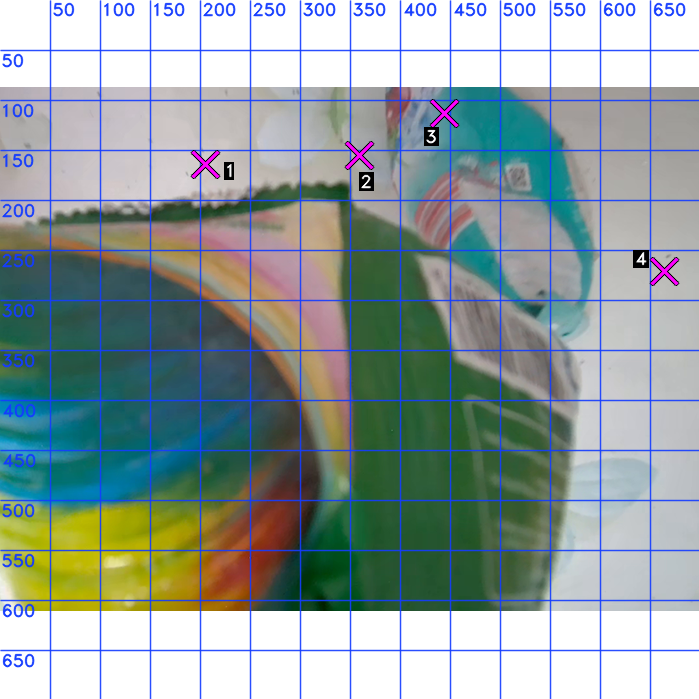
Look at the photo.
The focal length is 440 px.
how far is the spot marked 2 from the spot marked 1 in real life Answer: approximately 9.1 cm
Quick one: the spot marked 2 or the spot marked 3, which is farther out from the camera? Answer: the spot marked 2
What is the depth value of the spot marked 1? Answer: approximately 24.9 cm
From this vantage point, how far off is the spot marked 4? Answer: approximately 30.9 cm
